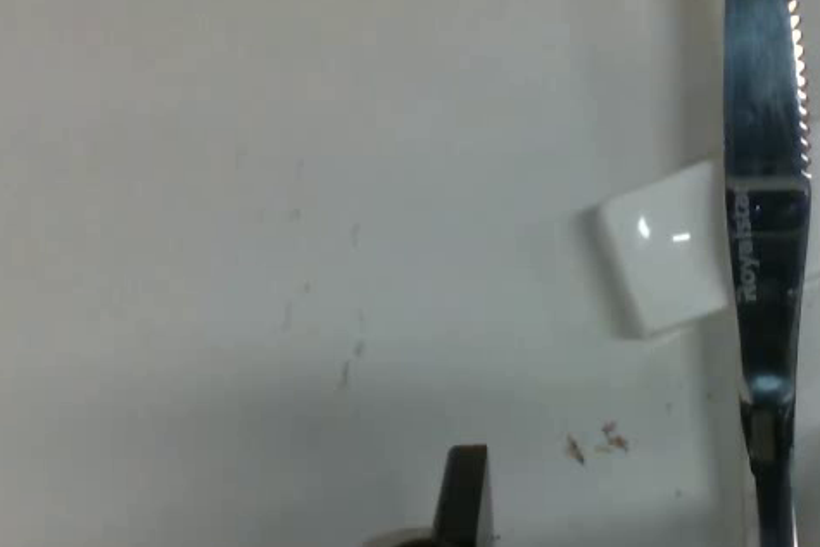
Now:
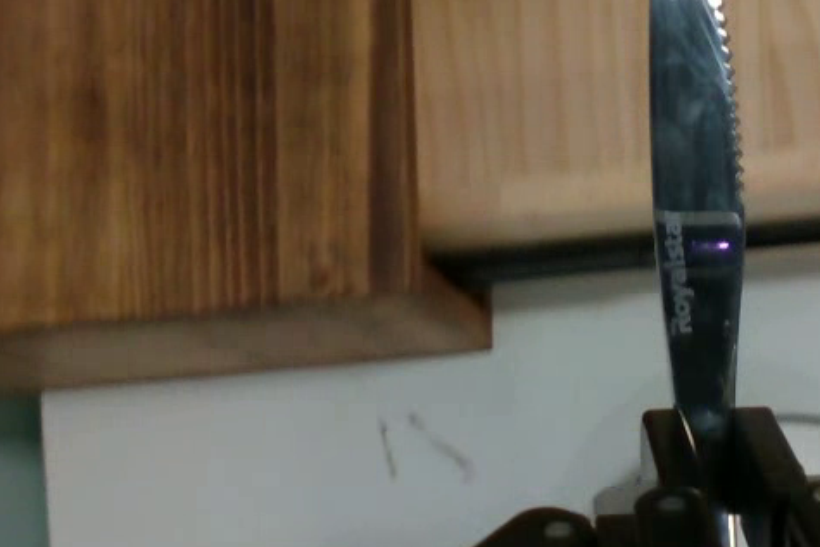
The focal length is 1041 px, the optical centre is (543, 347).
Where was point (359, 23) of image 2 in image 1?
out of view
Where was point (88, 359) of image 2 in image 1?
out of view
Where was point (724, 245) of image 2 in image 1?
moved
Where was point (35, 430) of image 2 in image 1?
out of view
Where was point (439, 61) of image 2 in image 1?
out of view
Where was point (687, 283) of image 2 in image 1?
moved
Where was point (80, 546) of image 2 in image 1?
out of view
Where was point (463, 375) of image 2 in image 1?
out of view
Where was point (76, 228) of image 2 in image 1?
out of view
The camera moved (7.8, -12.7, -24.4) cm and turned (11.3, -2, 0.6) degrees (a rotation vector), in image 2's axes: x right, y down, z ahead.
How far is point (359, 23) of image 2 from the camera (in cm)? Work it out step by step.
Same point in image 1: out of view, so can't triangulate
Depth: about 39.1 cm
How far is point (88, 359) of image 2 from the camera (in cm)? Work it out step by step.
Same point in image 1: out of view, so can't triangulate
Depth: about 45.5 cm
